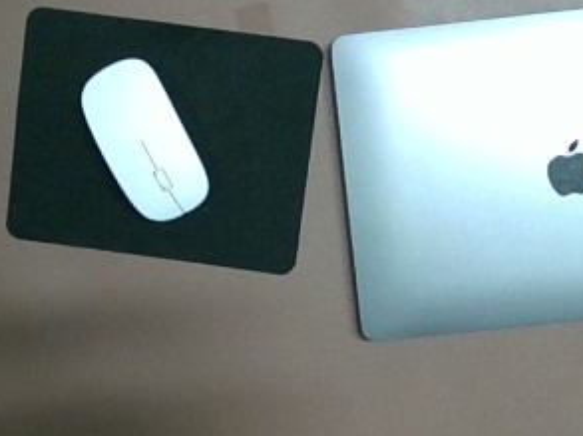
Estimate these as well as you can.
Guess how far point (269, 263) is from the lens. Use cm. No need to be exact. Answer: 54
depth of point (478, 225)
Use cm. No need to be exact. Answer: 53
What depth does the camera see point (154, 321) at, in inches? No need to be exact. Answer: 22
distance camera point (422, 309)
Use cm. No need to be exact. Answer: 53
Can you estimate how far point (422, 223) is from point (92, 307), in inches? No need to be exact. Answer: 9
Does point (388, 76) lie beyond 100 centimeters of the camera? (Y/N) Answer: N
